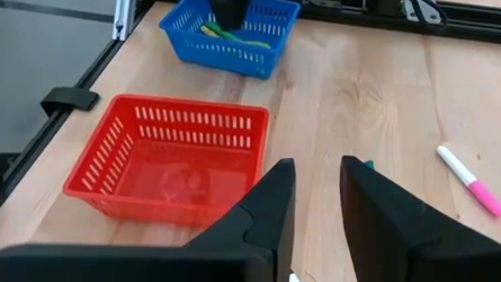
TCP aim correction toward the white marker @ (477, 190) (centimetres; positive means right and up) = [18, -14]
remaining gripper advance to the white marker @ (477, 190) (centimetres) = 21
